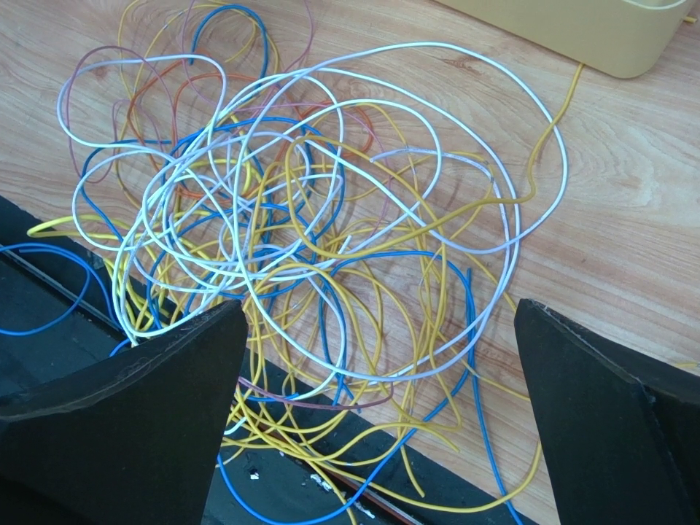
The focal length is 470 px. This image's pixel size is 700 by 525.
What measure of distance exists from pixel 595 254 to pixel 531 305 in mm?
118

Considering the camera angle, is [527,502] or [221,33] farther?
[221,33]

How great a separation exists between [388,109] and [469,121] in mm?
48

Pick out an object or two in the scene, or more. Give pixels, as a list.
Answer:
- cables (304,219)

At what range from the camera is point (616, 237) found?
0.223 meters

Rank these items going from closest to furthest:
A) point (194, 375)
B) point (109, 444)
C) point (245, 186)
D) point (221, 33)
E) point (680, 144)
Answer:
point (109, 444)
point (194, 375)
point (680, 144)
point (245, 186)
point (221, 33)

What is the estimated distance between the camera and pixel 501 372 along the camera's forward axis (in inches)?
9.18

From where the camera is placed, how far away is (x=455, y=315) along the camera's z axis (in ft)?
0.801

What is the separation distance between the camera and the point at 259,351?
0.821 ft

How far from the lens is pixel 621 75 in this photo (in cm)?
22.6

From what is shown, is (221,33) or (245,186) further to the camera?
(221,33)

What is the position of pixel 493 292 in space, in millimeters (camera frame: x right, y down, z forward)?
(75, 15, 239)

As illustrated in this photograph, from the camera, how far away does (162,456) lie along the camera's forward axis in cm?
9.8

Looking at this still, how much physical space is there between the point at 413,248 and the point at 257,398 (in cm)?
11.7

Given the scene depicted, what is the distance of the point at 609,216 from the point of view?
226 mm

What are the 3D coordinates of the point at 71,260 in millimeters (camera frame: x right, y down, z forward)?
(-195, -1, 341)

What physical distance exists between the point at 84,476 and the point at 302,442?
7.91 inches

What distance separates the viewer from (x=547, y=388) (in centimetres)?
11.7
